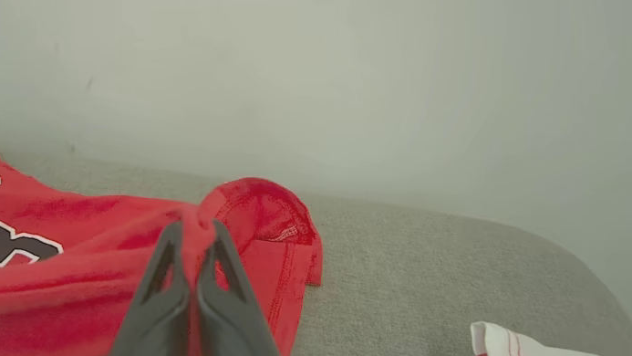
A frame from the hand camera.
If you stretched a string from the surface at <602, 116> straight to the surface at <185, 57>, how long would it be? Report lengths in cm. No need to be exact. Return JSON.

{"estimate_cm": 43}

What is the depth value of the surface at <346, 101>? Report lengths in cm. No need to be exact. Return JSON.

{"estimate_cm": 50}

Give the depth of the surface at <478, 279> relative to the camera. Report lengths in cm. No need to be exact. Return JSON.

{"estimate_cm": 36}

